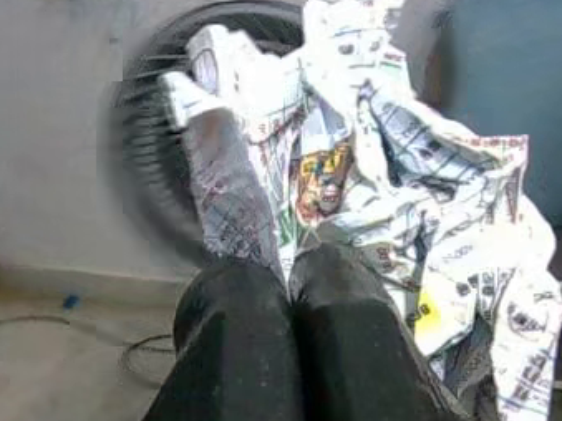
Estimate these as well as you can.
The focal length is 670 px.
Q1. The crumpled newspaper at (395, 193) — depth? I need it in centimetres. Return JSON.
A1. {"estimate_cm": 12.2}

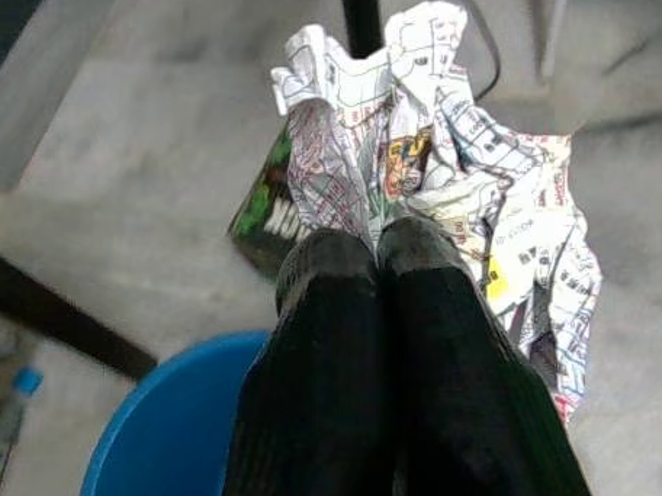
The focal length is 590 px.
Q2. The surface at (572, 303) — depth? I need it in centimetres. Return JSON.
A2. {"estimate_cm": 12.1}

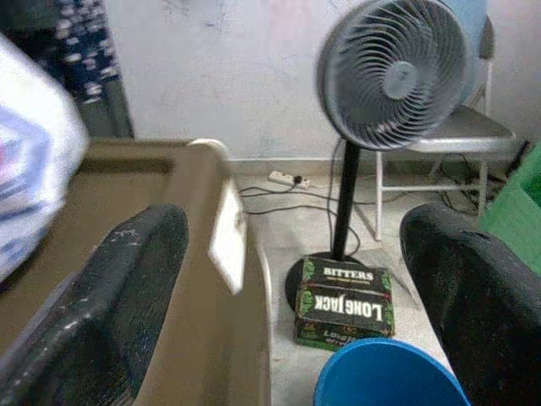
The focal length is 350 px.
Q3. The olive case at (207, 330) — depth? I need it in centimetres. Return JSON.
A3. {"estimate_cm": 22.0}

